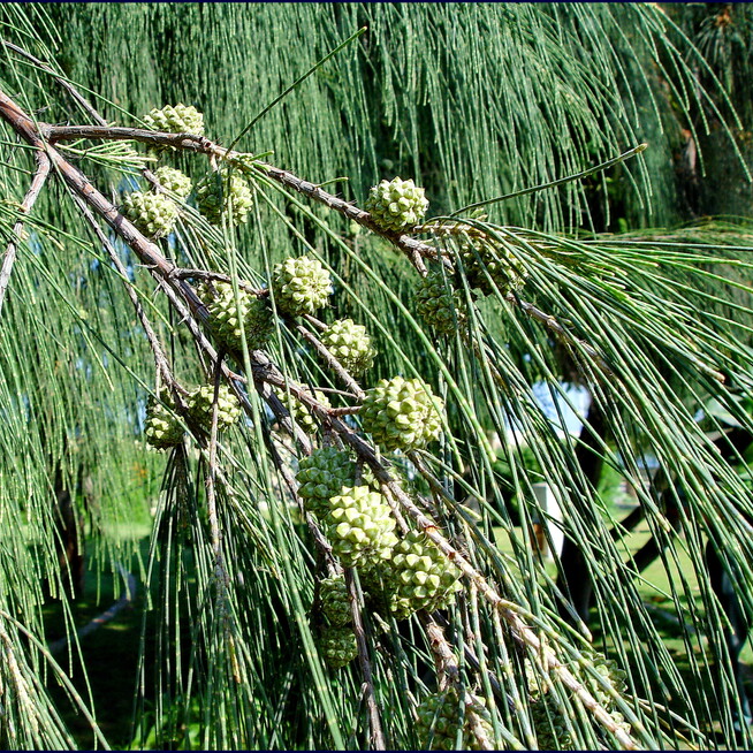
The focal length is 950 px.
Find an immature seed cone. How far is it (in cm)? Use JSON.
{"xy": [421, 576], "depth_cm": 17.4}
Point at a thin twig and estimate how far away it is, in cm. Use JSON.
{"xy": [215, 525], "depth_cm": 21.4}
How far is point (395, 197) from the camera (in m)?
0.193
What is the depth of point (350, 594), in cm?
19.0
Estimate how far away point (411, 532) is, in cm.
18.0
